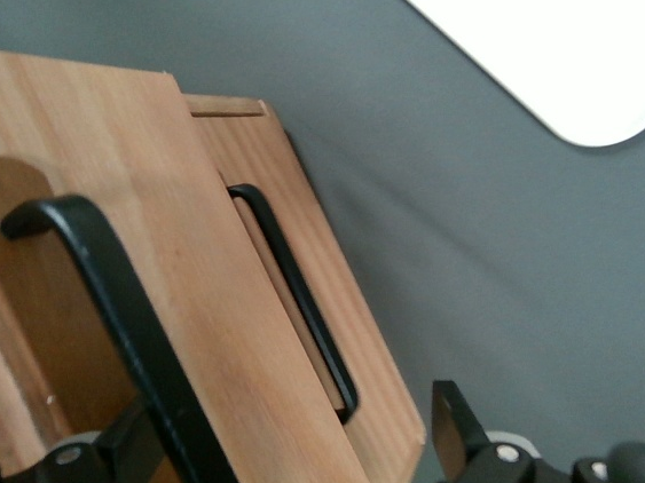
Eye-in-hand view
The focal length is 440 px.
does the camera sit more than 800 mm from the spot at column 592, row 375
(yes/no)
no

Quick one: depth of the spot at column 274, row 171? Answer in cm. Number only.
35.1

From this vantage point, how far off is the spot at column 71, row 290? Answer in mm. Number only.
148

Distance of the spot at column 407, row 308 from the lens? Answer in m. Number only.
0.385

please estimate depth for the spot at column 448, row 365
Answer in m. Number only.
0.381

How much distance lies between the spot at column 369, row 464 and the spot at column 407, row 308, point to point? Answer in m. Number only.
0.131

